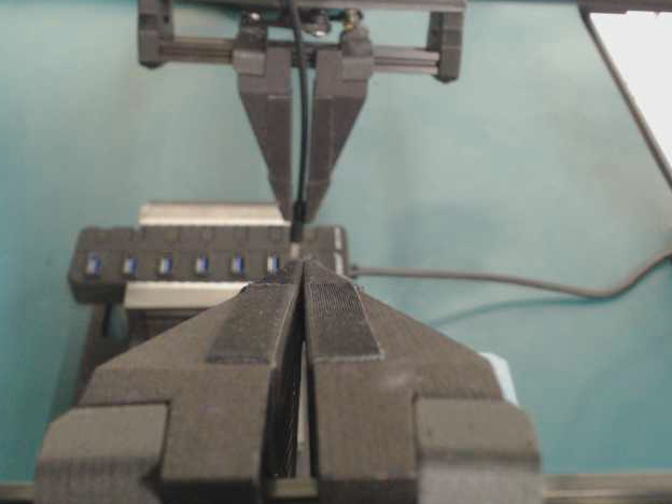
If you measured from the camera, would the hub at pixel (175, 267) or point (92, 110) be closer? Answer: hub at pixel (175, 267)
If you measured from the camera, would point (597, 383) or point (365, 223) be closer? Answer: point (597, 383)
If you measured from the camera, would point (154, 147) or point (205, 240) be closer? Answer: point (205, 240)
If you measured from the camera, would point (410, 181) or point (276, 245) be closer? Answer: point (276, 245)
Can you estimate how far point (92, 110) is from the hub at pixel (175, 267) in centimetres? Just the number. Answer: 20.7
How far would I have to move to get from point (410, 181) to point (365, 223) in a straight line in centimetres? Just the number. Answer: 5.5
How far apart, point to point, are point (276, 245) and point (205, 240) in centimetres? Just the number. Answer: 4.1
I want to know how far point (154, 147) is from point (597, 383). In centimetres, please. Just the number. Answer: 33.4
